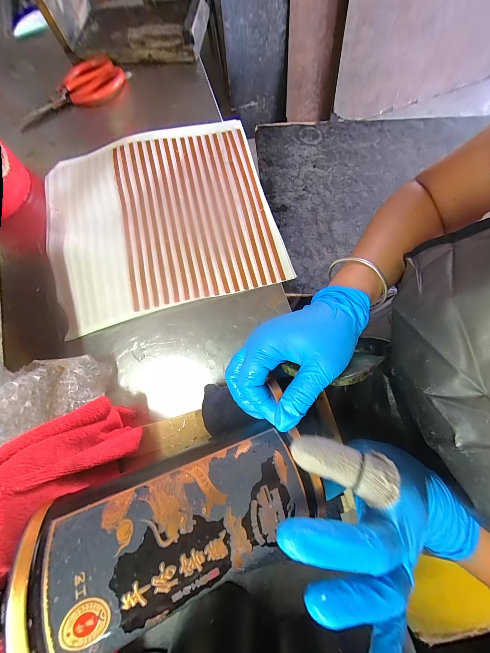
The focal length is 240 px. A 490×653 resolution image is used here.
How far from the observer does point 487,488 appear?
140 millimetres

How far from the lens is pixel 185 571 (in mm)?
123

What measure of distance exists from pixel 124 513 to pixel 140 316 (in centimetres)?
20.7

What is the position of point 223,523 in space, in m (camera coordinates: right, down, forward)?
(-0.012, 0.112, 0.134)

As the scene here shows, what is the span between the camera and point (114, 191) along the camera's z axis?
33.8 centimetres

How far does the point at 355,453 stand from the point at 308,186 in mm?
774

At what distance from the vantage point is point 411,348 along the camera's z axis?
19.3 centimetres

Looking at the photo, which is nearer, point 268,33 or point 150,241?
point 150,241

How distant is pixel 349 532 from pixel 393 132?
111.7 cm

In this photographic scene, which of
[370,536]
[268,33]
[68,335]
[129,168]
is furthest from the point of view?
[268,33]

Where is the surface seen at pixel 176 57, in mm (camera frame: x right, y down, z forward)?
(-119, -465, 408)

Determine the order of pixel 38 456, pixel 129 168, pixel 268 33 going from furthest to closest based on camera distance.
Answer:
pixel 268 33
pixel 129 168
pixel 38 456

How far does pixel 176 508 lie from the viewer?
0.133 metres

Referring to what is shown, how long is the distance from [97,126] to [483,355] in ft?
2.053

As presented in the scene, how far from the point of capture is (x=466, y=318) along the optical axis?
6.25 inches

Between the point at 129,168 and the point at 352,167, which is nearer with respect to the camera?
the point at 129,168

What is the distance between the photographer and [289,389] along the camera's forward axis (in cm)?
17.1

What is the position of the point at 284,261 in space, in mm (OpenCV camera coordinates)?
(52, -85, 310)

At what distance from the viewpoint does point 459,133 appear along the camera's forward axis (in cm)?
79.1

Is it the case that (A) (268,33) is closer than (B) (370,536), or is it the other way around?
(B) (370,536)

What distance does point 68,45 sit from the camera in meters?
0.423

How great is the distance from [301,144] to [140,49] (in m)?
0.529

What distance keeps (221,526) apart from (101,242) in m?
0.350
